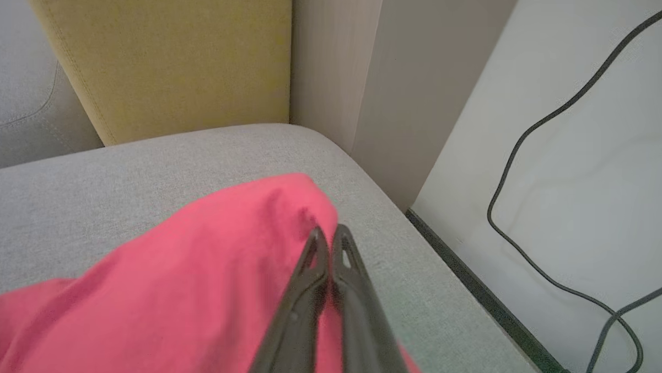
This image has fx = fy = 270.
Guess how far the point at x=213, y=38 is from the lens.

About 36.0 centimeters

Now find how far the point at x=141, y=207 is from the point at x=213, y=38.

About 25.1 centimeters

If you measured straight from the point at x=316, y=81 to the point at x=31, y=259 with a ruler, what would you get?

About 39.5 centimeters

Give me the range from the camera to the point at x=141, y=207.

About 21.7 centimeters

